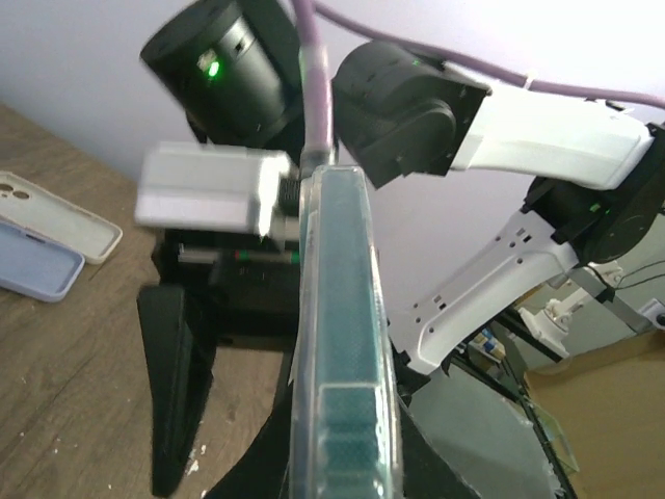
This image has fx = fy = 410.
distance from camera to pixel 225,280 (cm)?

17 centimetres.

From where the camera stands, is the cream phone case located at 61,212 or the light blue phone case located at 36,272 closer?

The light blue phone case.

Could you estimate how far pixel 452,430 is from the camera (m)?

0.66 metres.

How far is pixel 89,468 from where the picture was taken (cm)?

32 centimetres.

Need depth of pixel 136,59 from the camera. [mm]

617 millimetres.

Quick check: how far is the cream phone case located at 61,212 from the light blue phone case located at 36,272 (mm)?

113 millimetres.

